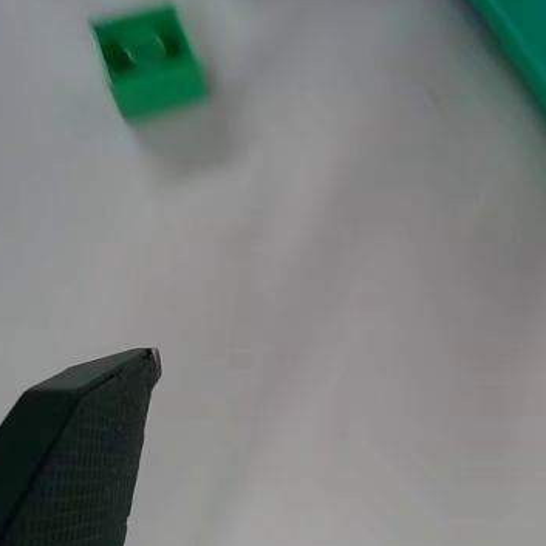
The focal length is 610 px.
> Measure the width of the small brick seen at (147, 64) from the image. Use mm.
Roughly 32 millimeters.
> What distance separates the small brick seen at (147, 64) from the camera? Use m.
0.226 meters or so.
